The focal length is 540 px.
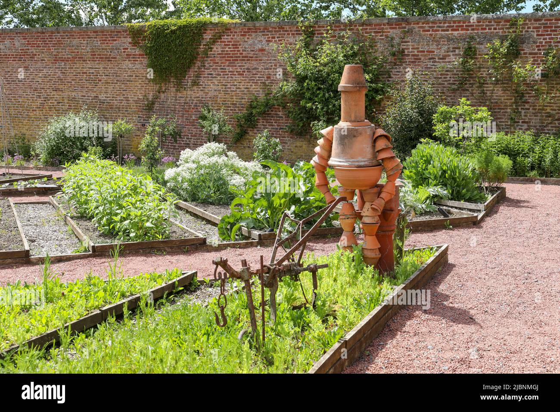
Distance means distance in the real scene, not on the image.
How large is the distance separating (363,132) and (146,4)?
2527 centimetres

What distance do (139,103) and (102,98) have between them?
52.9 inches

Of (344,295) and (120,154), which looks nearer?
(344,295)

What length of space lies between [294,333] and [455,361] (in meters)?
1.12

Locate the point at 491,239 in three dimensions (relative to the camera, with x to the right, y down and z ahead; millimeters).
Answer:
(2813, 444, 7133)

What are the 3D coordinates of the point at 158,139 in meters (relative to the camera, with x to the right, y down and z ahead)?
(-3.56, -1.93, 15.69)

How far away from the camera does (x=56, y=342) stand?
3.83m

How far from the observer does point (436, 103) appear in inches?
509

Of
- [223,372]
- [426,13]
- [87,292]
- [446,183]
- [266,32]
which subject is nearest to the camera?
[223,372]

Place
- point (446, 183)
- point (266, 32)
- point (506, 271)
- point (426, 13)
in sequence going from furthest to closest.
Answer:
point (426, 13) > point (266, 32) > point (446, 183) > point (506, 271)

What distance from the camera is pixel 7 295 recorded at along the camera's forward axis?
167 inches

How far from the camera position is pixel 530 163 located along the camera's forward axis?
11.8 metres

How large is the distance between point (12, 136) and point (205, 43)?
787cm

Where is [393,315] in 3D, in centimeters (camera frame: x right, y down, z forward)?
(94, 91, 445)

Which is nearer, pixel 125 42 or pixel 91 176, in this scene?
pixel 91 176

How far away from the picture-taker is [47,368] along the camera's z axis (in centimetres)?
317

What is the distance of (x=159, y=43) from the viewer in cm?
1652

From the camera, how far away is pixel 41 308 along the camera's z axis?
411 cm

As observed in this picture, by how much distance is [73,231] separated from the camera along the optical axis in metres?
7.54

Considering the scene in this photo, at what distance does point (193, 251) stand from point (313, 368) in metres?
3.77

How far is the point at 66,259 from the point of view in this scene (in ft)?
20.6

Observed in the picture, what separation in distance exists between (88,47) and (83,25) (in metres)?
13.2
